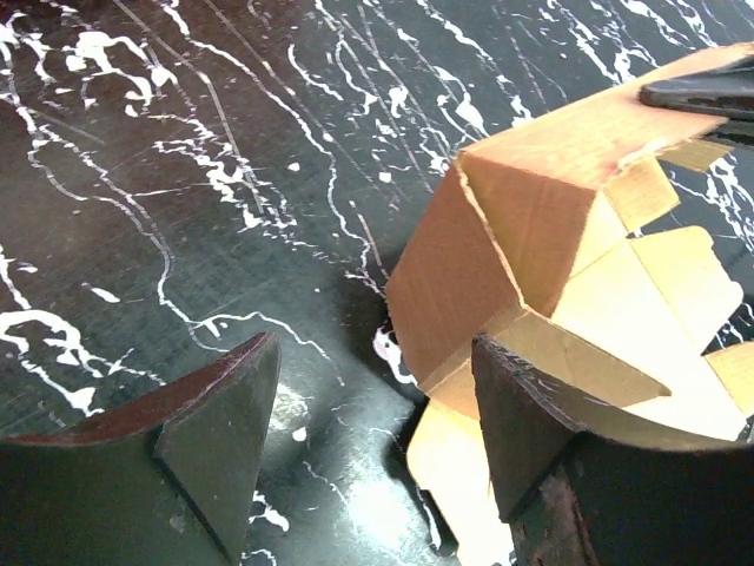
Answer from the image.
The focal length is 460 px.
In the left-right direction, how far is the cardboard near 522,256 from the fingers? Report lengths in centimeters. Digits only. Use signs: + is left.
-4
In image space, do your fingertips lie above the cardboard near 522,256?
no
